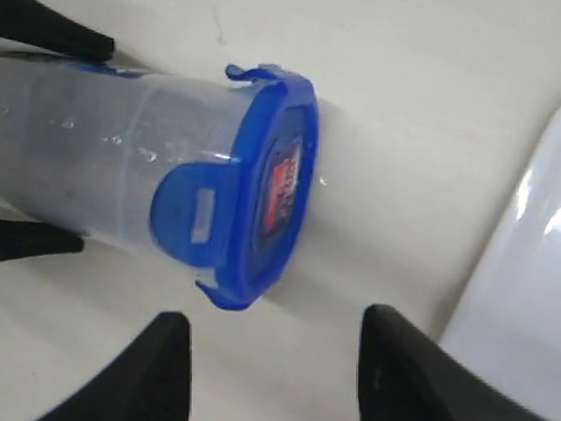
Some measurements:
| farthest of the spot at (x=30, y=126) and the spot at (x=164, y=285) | the spot at (x=164, y=285) |
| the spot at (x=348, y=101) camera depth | 10.4 inches |
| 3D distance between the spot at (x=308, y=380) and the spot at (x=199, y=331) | 2.2 inches |
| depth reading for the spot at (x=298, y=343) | 10.8 inches |
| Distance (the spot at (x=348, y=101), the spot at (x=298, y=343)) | 4.4 inches |
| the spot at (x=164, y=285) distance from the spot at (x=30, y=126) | 4.1 inches |
